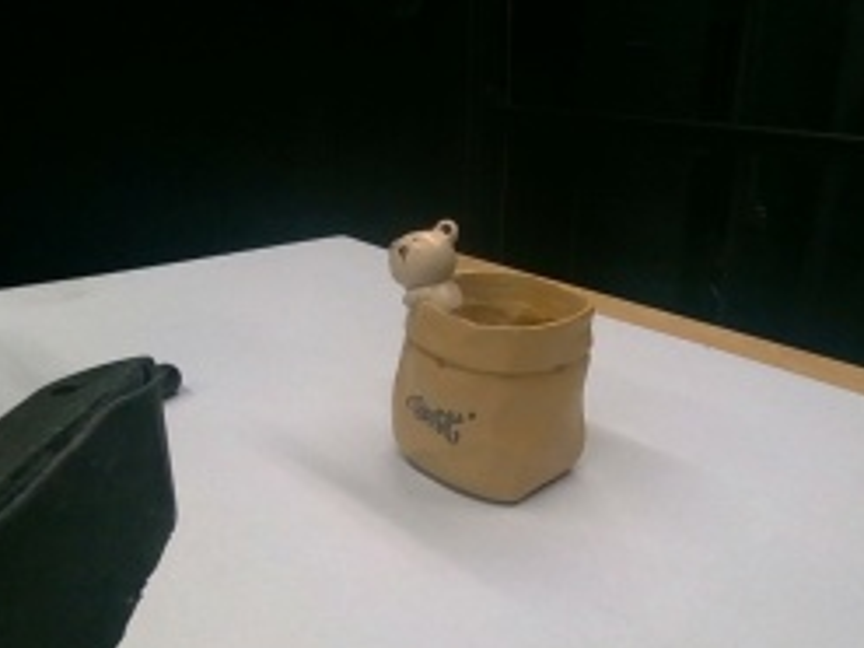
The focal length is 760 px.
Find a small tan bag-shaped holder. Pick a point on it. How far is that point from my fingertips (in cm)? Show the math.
Where the fingertips would meet: pixel (531, 373), depth ≈ 11.2 cm
Small tan bag-shaped holder: pixel (494, 355), depth ≈ 28.6 cm
Ahead = object depth − fingertip depth = 28.6 − 11.2 = 17.4 cm
Right of the fingertips ≈ 0.0 cm
Down from the fingertips ≈ 0.4 cm
Total distance = √(ahead² + right² + down²) = √(17.4² + 0.0² + 0.4²) = 17.4 cm
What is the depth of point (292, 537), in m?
0.28
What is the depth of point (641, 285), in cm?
174.5
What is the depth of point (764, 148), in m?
1.19
